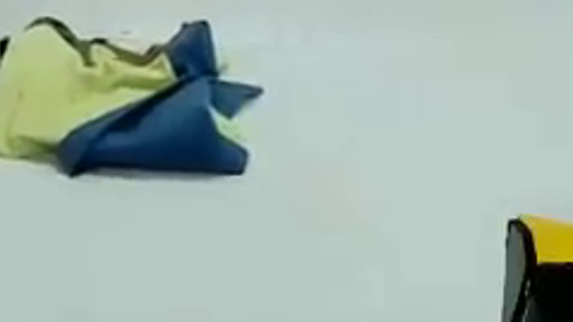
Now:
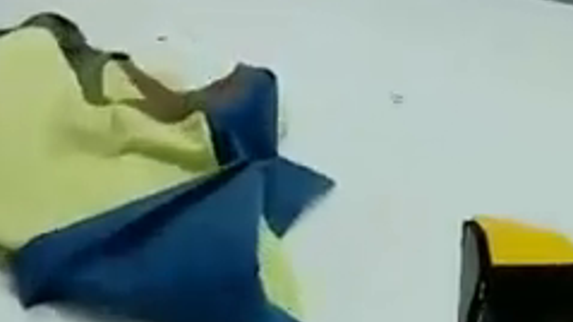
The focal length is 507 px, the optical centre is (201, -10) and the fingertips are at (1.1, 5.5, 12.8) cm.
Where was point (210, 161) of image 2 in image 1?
[172, 78]
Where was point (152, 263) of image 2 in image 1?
[143, 131]
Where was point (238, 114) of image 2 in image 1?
[186, 46]
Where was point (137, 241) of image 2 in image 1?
[133, 122]
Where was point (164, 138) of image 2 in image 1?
[140, 73]
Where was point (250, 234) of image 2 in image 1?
[204, 108]
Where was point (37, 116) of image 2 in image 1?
[54, 74]
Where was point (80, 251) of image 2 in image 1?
[98, 133]
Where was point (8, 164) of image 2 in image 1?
[42, 102]
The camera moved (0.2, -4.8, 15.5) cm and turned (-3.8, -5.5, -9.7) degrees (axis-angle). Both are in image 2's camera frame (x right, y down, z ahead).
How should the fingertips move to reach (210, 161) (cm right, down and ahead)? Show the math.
In image 1: (172, 78)
Lens distortion: small
With the camera's turn undone = (172, 78) rotated by (3.8, 5.5, 9.7) degrees = (209, 42)
Shift in y = 42 - 161 = -119 px
Pixels from centre = 42 - (-10) = 52 px
Depth = (focal length * move down - pixels from centre * move ahead) / shift = (507 * (-4.8) - 52 * 15.5) / (-119) = (-2433.6 - 806) / (-119) = -3239.6 / (-119) = 27.2 cm
Right of the camera ~ 0.5 cm
Down from the camera ~ 9.5 cm
From the fingertips = (right, down, depth) - fingertips = (0.5, 9.5, 27.2) - (1.1, 5.5, 12.8) = (-0.6, 4.0, 14.4) cm
Would closing now pinch that exact spot? no
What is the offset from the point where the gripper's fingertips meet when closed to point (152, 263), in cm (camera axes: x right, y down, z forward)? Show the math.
In image 1: (143, 131)
Lens distortion: too large to triangulate
Estimated depth ~ 19.1 cm
Right of the camera ~ -2.1 cm
Down from the camera ~ 11.5 cm
From the fingertips = (right, down, depth) - fingertips = (-2.1, 11.5, 19.1) - (1.1, 5.5, 12.8) = (-3.2, 6.0, 6.3) cm
Would closing now pinch that exact spot? no
